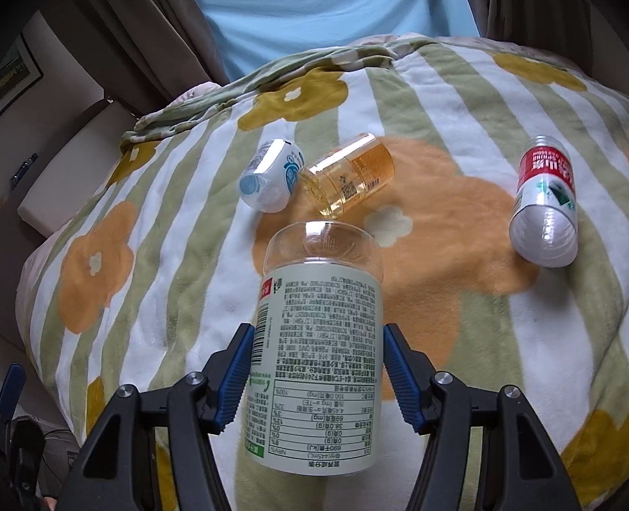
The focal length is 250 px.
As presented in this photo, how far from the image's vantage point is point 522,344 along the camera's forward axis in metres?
0.12

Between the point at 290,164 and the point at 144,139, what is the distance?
66.7cm

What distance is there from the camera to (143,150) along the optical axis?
58.0cm

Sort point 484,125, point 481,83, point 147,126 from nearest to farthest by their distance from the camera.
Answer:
point 484,125
point 481,83
point 147,126

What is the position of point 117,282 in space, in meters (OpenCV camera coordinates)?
(-0.346, 0.043, 0.338)

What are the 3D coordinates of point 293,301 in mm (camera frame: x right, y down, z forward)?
(-8, 18, 96)

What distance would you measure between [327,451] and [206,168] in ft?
1.51

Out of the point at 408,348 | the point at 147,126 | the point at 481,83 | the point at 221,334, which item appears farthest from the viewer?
the point at 147,126

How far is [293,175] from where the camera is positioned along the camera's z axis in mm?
269

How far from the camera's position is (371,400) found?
0.265 feet

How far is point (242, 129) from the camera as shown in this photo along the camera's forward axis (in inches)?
17.53

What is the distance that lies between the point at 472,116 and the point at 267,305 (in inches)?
14.31

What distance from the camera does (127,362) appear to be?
235 mm

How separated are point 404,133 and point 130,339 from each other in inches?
18.06

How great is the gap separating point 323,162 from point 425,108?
22.4 cm

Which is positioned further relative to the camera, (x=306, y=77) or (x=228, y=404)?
(x=306, y=77)

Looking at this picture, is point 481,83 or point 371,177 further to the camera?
point 481,83

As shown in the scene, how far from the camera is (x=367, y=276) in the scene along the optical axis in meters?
0.11

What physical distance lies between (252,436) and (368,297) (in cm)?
7.5

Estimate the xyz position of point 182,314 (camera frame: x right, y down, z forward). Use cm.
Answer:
(-14.9, 6.5, 24.7)

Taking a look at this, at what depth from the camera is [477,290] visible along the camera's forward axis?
0.16 meters

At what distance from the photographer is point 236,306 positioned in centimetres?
22.6

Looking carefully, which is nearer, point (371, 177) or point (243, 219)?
point (371, 177)
